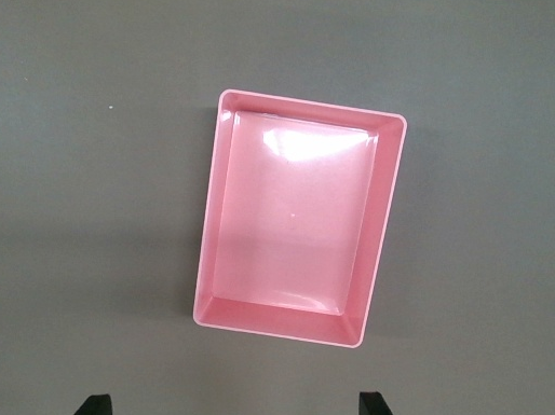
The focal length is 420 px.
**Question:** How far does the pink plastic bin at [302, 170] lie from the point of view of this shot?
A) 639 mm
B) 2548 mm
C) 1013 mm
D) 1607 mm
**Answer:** A

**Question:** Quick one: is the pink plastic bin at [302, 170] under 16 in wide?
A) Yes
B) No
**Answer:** A

